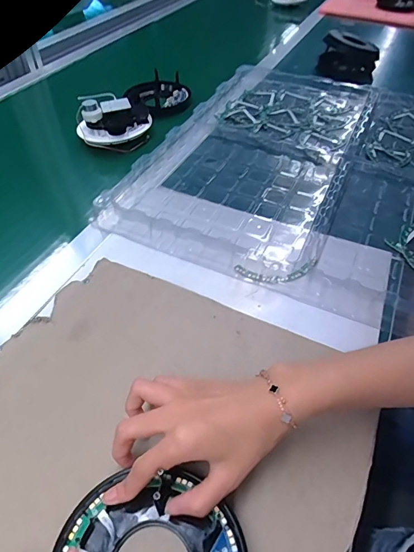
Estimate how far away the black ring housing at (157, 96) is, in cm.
73.6
